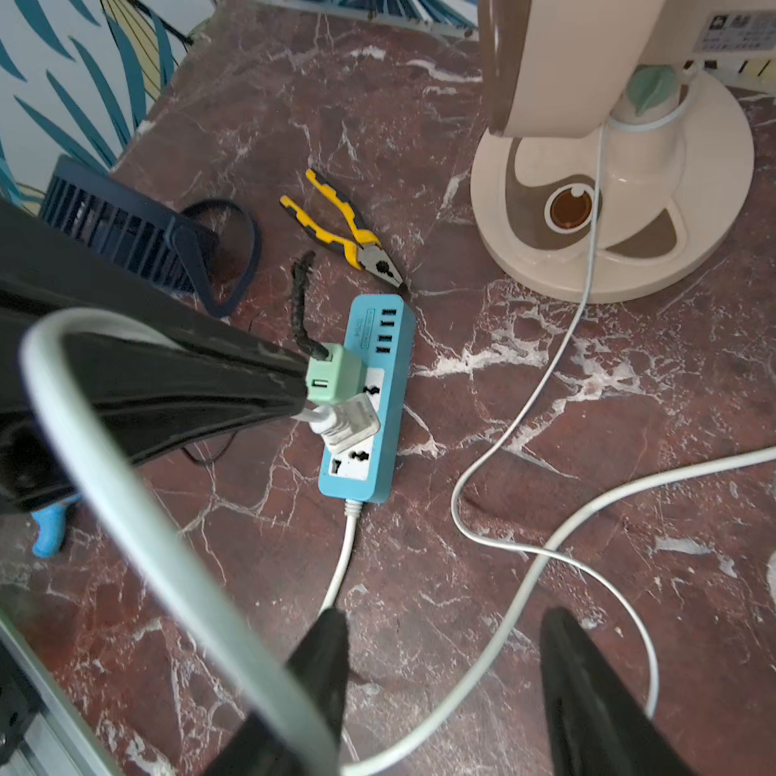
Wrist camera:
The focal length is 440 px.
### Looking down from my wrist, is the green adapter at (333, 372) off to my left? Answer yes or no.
yes

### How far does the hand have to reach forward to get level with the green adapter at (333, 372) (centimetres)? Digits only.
21.8

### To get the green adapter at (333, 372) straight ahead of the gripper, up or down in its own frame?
down

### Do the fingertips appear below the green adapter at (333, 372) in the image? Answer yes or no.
yes

